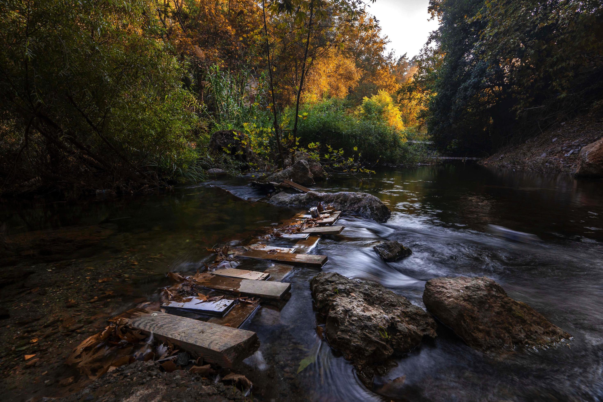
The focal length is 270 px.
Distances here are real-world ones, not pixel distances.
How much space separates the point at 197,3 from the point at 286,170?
41.2 ft

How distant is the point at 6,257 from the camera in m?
3.15

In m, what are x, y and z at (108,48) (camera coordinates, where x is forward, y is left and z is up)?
(5.08, 3.62, 2.86)

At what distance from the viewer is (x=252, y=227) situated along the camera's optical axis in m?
4.78

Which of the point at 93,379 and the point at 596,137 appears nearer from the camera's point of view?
the point at 93,379

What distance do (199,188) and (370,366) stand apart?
8.13 m

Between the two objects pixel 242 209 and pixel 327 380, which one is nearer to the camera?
pixel 327 380

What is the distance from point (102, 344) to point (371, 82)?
50773 millimetres

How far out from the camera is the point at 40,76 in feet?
15.3

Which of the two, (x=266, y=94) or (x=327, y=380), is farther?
(x=266, y=94)

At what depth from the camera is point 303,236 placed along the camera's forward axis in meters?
4.18

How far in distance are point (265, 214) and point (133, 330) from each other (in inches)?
157

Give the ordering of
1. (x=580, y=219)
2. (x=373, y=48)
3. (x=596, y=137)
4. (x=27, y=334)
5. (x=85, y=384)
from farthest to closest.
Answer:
(x=373, y=48), (x=596, y=137), (x=580, y=219), (x=27, y=334), (x=85, y=384)

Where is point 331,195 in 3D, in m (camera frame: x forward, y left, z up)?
(6.54, -0.73, 0.13)

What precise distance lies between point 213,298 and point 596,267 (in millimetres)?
4462

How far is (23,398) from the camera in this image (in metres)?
1.35

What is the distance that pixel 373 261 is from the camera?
3447 millimetres

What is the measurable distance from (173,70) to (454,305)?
7.31 m

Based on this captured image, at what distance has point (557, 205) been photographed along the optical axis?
6543 mm

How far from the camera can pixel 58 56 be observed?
4645mm

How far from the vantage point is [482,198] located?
771cm

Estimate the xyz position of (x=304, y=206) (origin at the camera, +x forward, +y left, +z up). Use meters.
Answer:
(6.44, -0.08, -0.13)

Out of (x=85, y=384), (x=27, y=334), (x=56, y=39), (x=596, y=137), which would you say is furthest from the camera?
(x=596, y=137)
